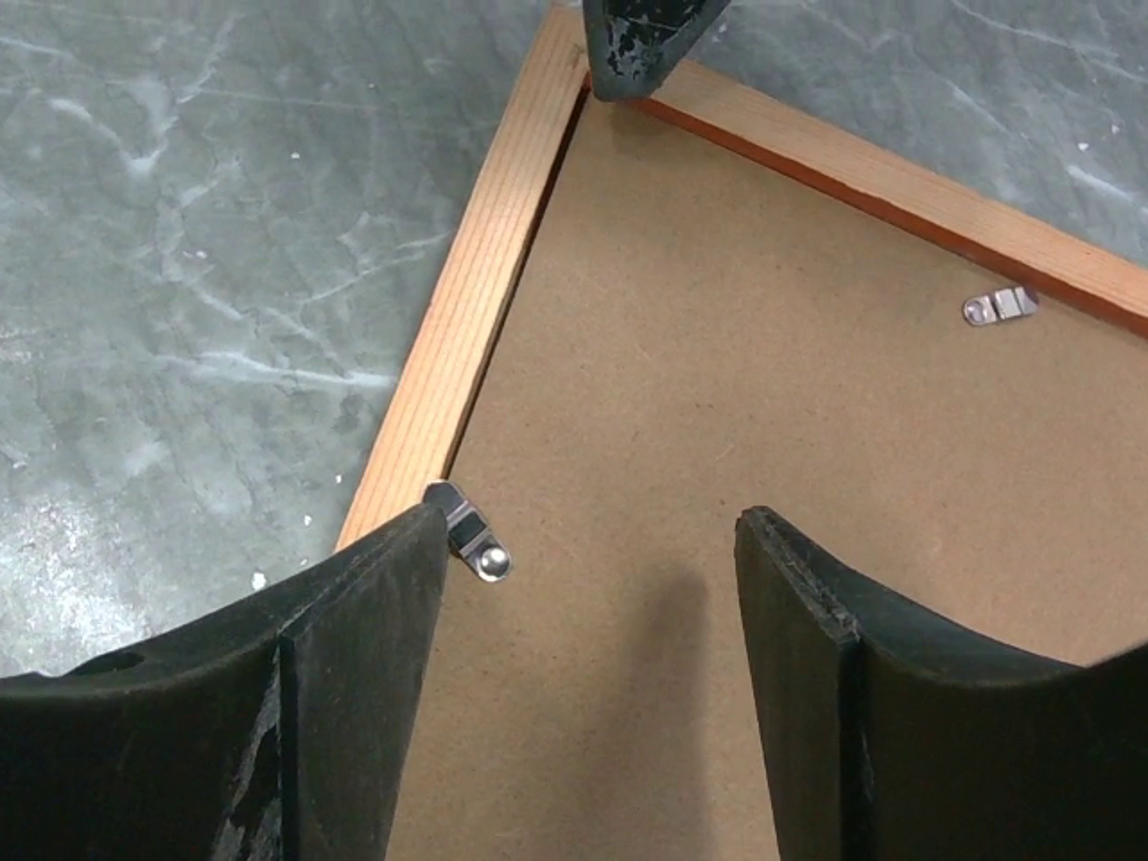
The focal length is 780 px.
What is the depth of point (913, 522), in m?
0.185
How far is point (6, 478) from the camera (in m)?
0.151
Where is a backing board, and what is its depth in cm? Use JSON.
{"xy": [1062, 485], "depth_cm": 19.7}
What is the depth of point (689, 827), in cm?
16.0
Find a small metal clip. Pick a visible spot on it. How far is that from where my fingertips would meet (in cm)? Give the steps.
Where the fingertips would meet: at (590, 525), depth ≈ 14.9 cm
Small metal clip: at (476, 547), depth ≈ 15.8 cm
Ahead = object depth - fingertip depth = 15.8 - 14.9 = 0.9 cm
Right of the fingertips ≈ -2.3 cm
Down from the fingertips ≈ 0.6 cm
Distance = √(ahead² + right² + down²) = √(0.9² + (-2.3)² + 0.6²) = 2.5 cm
